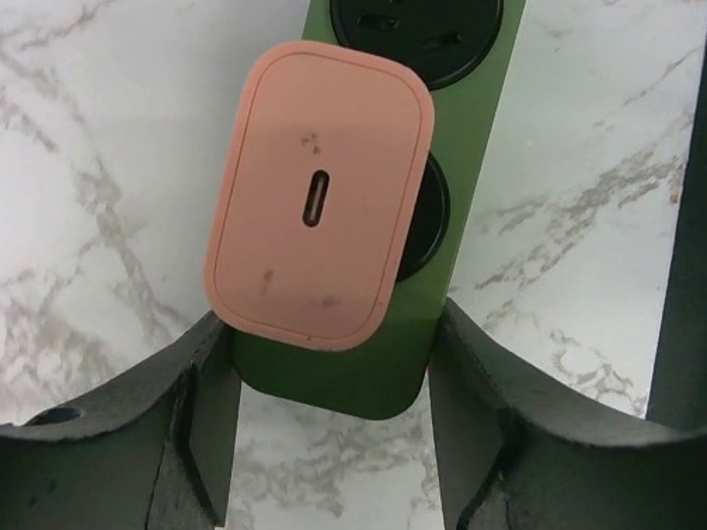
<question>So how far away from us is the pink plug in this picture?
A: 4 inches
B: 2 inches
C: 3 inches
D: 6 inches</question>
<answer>A: 4 inches</answer>
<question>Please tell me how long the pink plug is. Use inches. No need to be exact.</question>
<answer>2 inches</answer>
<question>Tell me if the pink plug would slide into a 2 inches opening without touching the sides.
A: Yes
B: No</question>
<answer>A: Yes</answer>
